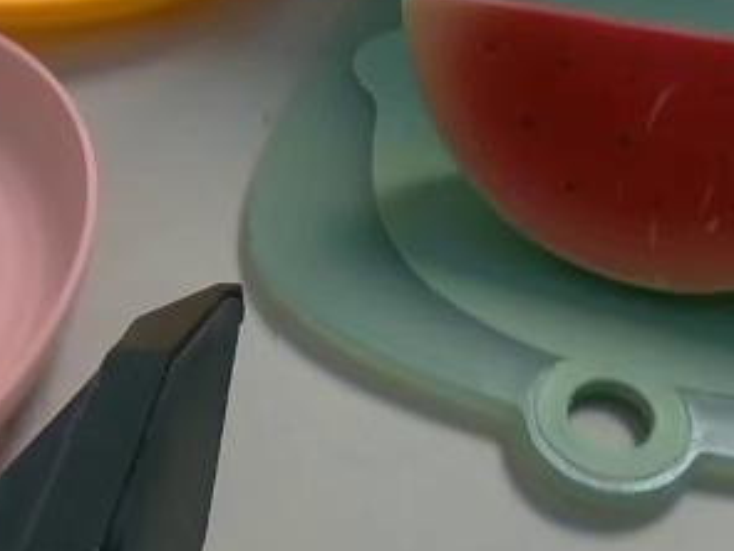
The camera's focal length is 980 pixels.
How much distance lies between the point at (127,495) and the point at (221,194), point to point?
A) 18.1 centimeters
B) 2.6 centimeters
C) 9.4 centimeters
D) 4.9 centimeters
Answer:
A
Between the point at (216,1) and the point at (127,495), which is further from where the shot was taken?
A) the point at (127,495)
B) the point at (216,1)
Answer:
B
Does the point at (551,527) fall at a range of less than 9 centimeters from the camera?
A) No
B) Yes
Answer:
A
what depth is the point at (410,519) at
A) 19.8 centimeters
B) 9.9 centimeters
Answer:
A
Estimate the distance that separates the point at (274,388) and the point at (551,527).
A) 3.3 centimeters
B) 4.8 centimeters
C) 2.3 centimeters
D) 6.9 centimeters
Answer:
D
